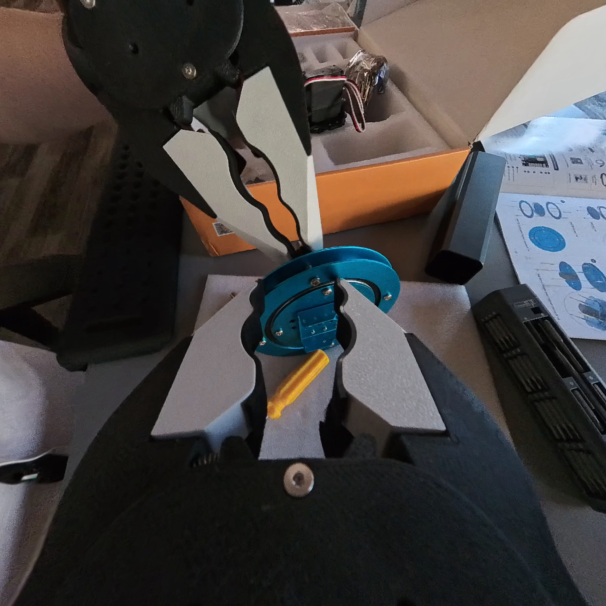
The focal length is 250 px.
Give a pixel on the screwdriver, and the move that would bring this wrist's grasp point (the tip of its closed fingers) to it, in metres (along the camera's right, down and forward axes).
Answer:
(296, 383), offset (-0.004, 0.081, 0.060)

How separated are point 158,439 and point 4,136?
0.375 metres

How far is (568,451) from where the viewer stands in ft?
0.632

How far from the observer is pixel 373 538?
0.043 meters

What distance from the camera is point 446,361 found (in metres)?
0.236

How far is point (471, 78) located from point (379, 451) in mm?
394

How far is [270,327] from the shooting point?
169 mm

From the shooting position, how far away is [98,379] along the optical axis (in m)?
0.231

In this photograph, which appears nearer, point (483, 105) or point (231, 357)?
point (231, 357)

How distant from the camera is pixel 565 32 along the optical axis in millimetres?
187

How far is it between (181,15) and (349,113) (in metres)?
0.235

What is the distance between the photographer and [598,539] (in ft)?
0.585

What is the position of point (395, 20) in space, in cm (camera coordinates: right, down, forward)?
(14.1, -42.8, 38.5)

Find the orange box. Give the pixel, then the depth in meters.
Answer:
[360,193], 0.264 meters

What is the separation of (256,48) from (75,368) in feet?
0.936

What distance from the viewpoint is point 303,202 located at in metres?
0.141

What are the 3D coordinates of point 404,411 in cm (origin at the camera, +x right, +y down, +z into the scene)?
(2.7, 2.9, 6.7)

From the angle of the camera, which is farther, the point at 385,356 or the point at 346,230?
the point at 346,230

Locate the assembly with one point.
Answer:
(331,298)

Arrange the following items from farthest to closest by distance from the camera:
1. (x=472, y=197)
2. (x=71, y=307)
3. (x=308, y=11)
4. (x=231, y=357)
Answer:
(x=308, y=11), (x=472, y=197), (x=71, y=307), (x=231, y=357)
